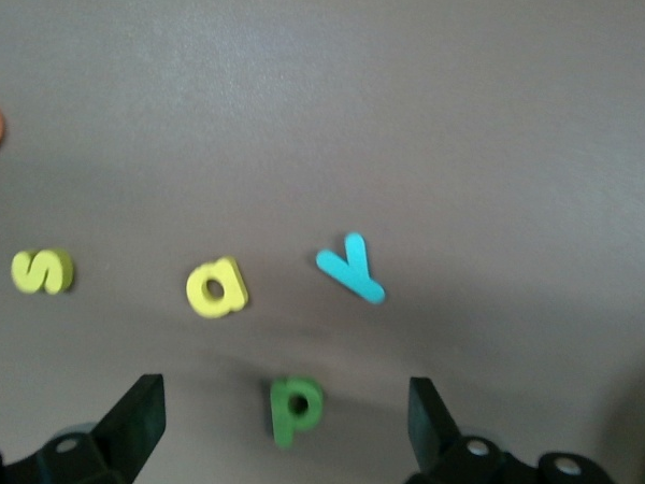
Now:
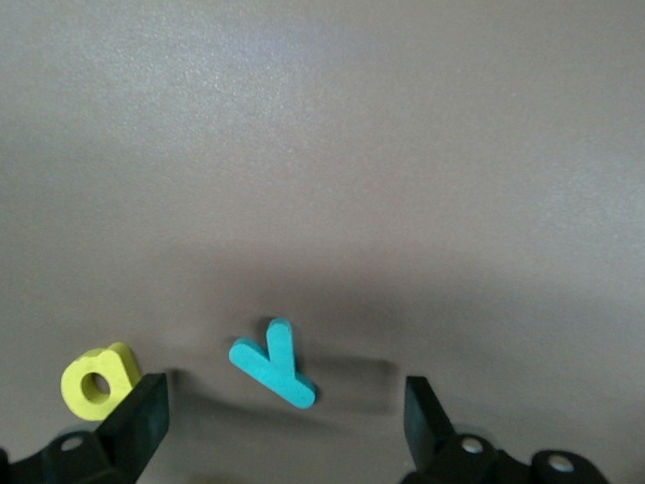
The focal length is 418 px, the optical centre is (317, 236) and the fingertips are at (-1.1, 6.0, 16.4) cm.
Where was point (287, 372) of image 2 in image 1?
[362, 273]
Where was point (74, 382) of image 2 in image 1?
[197, 286]
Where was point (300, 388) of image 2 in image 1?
[373, 285]
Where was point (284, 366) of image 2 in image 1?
[360, 268]
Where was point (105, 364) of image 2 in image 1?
[220, 272]
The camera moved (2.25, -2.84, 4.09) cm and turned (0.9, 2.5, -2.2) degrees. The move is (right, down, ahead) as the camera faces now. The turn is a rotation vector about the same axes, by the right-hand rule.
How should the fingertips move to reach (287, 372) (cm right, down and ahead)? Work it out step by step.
Same point in image 1: (362, 273)
Lens distortion: small
Corrected for the turn = (362, 273) rotated by (-0.9, -2.5, 2.2) degrees = (342, 281)
Disparity in y = 281 - 372 = -91 px
Pixels from centre = 281 - 236 = 45 px
Depth = (focal length * move down - pixels from centre * move ahead) / disparity = (418 * (-2.84) - 45 * 4.09) / (-91) = (-1187.12 - 184.05) / (-91) = -1371.17 / (-91) = 15.1 cm
Right of the camera = (x - centre x) * depth / focal length = (287 - 317) * 15.1 / 418 = -1.1 cm
Down from the camera = (y - centre y) * depth / focal length = (372 - 236) * 15.1 / 418 = 4.9 cm
Offset = (right, down, depth) - fingertips = (-1.1, 4.9, 15.1) - (-1.1, 6.0, 16.4) = (0.0, -1.1, -1.3) cm
Between the fingers? maybe
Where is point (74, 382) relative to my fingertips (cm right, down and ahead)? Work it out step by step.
Same point in image 1: (197, 286)
Lens distortion: small
Corrected for the turn = (197, 286) rotated by (-0.9, -2.5, 2.2) degrees = (175, 288)
Disparity in x = 175 - 74 = 101 px
Pixels from centre = 175 - 317 = -142 px
Depth = (focal length * move right - pixels from centre * move ahead) / disparity = (418 * 2.25 - (-142) * 4.09) / 101 = (940.5 - (-580.78)) / 101 = 1521.28 / 101 = 15.1 cm
Right of the camera = (x - centre x) * depth / focal length = (74 - 317) * 15.1 / 418 = -8.8 cm
Down from the camera = (y - centre y) * depth / focal length = (382 - 236) * 15.1 / 418 = 5.3 cm
Offset = (right, down, depth) - fingertips = (-8.8, 5.3, 15.1) - (-1.1, 6.0, 16.4) = (-7.7, -0.7, -1.3) cm
Between the fingers? no
